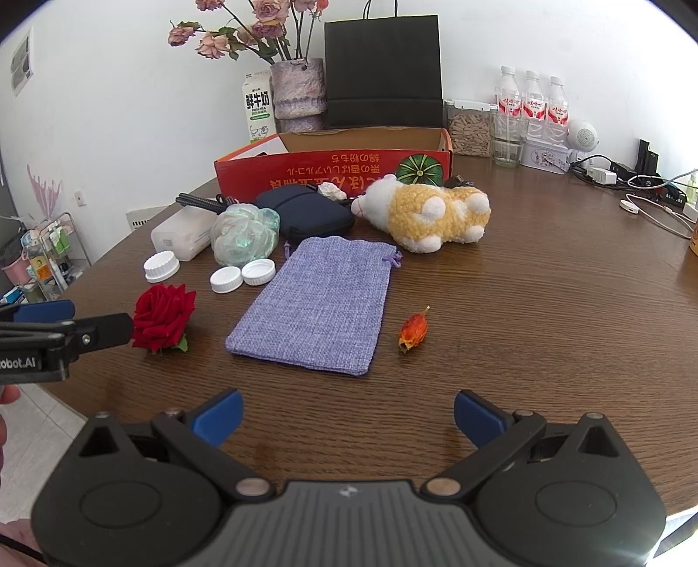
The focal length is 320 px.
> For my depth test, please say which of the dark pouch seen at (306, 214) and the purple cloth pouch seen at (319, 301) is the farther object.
I'd go with the dark pouch.
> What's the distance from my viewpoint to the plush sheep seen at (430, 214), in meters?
It's roughly 0.246 m from the lens.
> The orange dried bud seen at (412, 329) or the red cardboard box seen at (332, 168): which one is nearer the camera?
The orange dried bud is the nearer one.
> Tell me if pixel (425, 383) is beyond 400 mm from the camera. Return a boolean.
False
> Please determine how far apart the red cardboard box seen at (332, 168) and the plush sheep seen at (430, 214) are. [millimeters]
Best guess: 179 mm.
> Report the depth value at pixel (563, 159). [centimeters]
Its depth is about 50.3 cm.
